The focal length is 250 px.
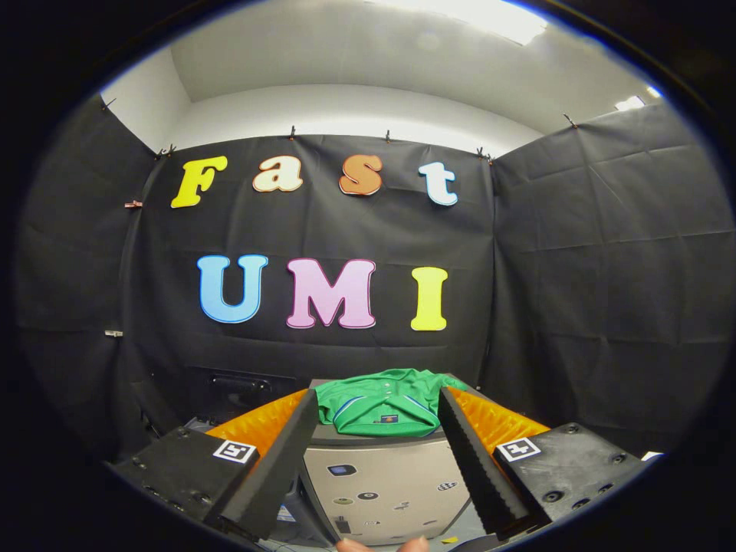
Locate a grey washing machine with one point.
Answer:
(386,483)

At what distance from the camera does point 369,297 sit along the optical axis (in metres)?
0.98

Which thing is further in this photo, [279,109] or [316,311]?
[279,109]

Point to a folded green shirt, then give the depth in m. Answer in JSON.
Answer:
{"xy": [379, 407], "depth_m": 0.374}

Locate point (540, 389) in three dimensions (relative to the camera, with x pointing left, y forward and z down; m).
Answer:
(-0.603, 0.640, 0.454)

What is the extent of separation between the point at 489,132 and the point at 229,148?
1.61 meters

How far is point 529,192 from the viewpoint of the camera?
0.83 m

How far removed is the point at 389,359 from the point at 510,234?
79.1 cm

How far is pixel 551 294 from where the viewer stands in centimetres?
70.2

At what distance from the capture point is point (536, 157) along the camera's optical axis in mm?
773

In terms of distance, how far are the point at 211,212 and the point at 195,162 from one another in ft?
1.44

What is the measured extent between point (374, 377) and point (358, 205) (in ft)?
2.63

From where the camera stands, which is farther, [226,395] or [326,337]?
[326,337]

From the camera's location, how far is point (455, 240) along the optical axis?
1044mm

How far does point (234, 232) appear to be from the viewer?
948mm

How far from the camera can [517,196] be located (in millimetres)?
908

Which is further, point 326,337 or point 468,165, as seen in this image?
point 468,165

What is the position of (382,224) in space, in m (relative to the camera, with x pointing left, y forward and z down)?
(-0.061, 1.040, -0.251)

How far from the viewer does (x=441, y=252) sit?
3.379ft
